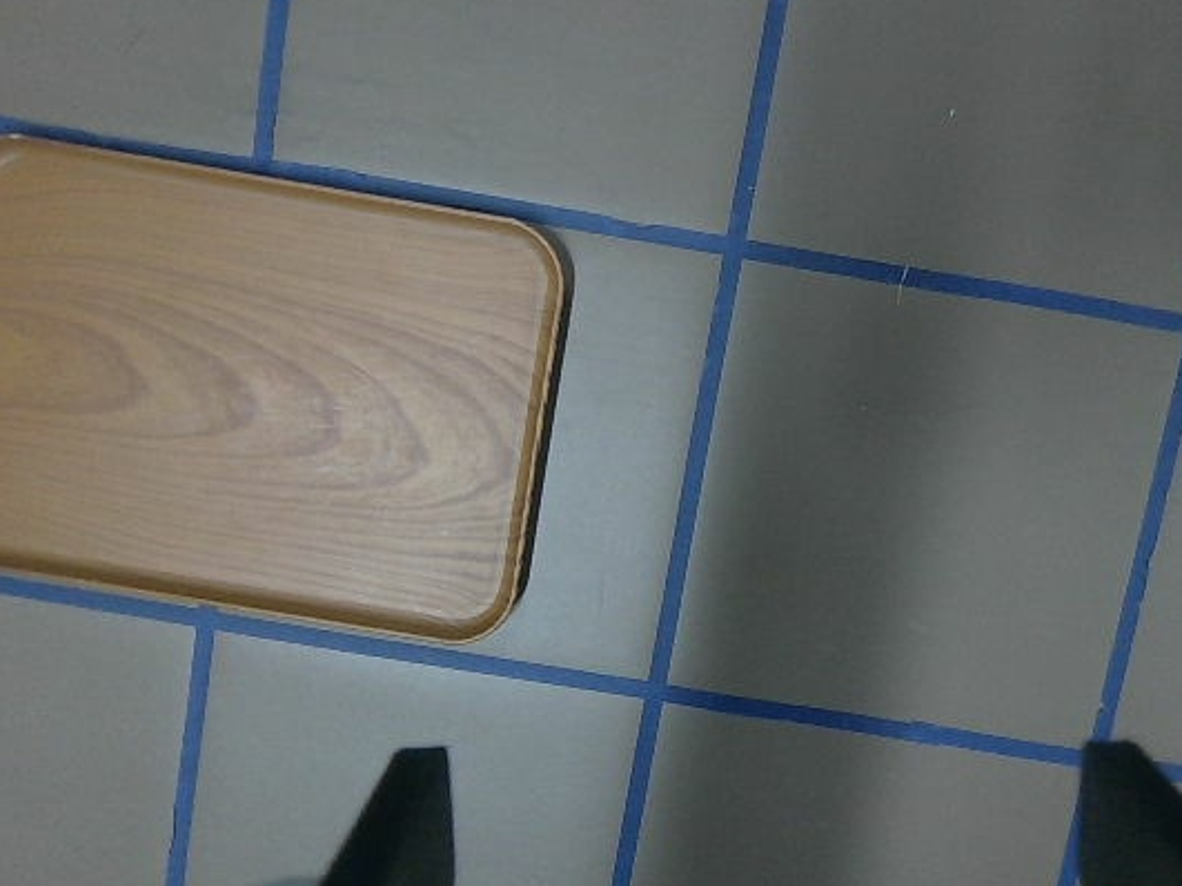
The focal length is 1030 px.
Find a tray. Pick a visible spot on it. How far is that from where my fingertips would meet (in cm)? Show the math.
Where the fingertips would meet: at (757, 767), depth ~ 16.0 cm
Tray: at (250, 395), depth ~ 53.1 cm
Forward = object depth - fingertip depth = 53.1 - 16.0 = 37.1 cm
Right of the fingertips ~ -23.4 cm
Down from the fingertips ~ -5.7 cm
Straight-line distance = sqrt(forward**2 + right**2 + down**2) = sqrt(37.1**2 + (-23.4)**2 + (-5.7)**2) = 44.2 cm
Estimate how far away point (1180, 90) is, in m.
0.516
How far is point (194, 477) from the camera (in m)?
0.535
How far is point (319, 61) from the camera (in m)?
0.514
